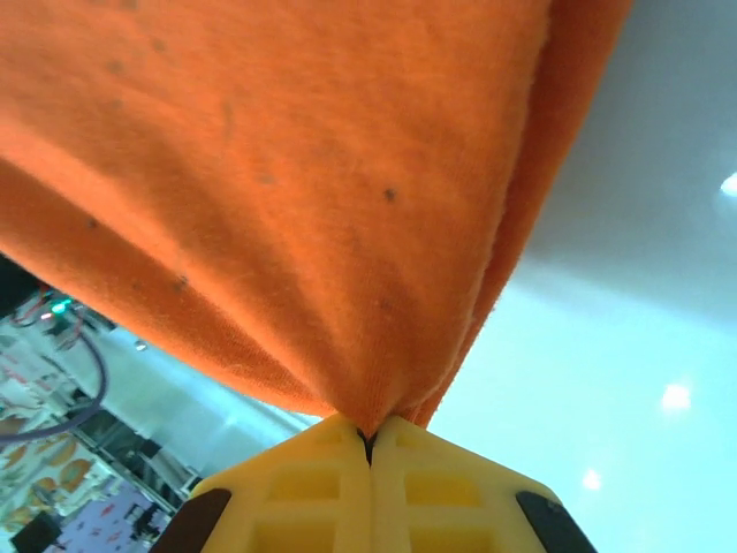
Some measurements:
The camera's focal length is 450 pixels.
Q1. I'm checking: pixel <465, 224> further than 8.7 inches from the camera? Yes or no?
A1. no

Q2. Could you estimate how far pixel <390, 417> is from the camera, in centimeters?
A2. approx. 8.7 centimeters

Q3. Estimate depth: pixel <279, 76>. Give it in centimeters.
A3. approx. 9.5 centimeters

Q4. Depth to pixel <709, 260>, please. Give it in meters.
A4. approx. 0.079 meters

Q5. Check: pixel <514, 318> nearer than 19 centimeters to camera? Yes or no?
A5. yes

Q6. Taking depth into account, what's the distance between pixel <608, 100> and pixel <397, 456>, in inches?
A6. approx. 2.6 inches

